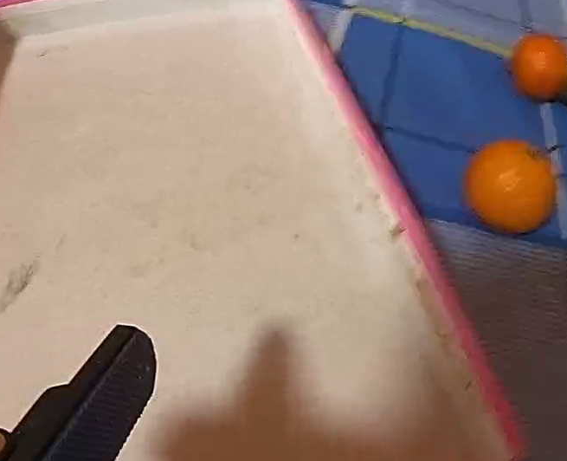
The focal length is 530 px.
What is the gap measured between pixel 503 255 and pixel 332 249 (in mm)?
74

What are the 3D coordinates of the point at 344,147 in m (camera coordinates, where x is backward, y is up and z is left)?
(-0.217, 0.034, -0.025)

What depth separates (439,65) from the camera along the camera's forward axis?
0.958 feet

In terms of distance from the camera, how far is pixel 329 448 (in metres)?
0.15

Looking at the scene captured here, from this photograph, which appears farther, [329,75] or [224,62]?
[224,62]

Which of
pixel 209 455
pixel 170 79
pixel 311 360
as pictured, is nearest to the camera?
pixel 209 455

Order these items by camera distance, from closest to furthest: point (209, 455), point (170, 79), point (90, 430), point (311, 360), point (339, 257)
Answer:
point (90, 430)
point (209, 455)
point (311, 360)
point (339, 257)
point (170, 79)

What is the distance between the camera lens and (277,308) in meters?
0.19

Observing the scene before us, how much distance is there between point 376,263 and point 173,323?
7.7 centimetres

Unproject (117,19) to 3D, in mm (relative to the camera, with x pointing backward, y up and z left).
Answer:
(-294, 123, 105)

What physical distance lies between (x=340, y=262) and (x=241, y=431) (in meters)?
0.07

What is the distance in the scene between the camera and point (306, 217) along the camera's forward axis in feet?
0.69

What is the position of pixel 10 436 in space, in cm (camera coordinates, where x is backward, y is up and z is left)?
(-7.5, -3.4, 4.6)

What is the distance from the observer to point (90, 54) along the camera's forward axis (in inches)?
10.96

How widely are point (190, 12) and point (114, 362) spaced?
25.7cm

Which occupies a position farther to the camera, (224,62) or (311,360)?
(224,62)

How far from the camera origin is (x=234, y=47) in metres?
0.28

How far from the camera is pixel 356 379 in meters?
0.17

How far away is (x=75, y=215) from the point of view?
208 millimetres

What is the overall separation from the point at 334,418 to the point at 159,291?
7.5cm

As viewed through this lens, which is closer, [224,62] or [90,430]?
[90,430]

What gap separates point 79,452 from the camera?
0.08 meters
